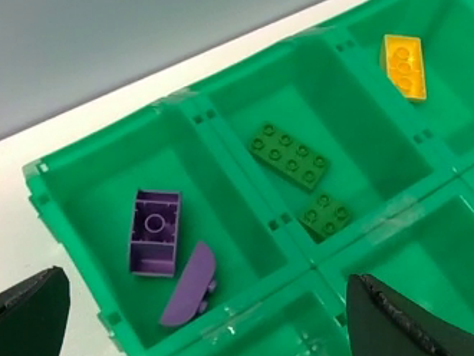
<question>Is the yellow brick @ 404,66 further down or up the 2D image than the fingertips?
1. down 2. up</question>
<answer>2</answer>
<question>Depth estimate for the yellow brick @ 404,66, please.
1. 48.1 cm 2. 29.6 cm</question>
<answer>1</answer>
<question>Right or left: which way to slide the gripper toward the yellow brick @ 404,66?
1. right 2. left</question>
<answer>1</answer>
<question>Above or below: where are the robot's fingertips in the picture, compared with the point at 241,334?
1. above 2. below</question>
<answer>1</answer>
